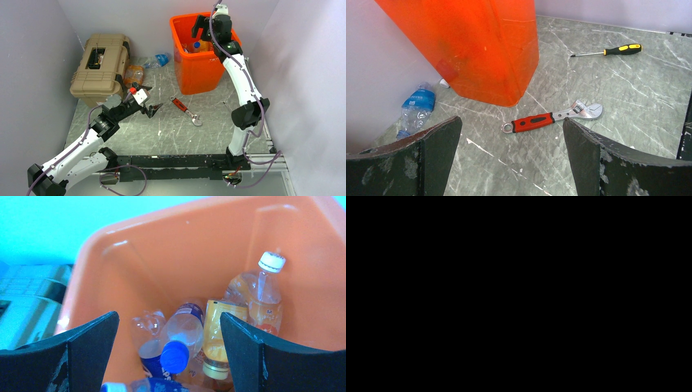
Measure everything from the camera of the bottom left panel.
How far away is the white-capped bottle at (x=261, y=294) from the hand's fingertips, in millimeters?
159
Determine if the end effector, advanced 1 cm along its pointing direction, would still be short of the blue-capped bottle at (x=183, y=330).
yes
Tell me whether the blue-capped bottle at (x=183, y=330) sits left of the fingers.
no
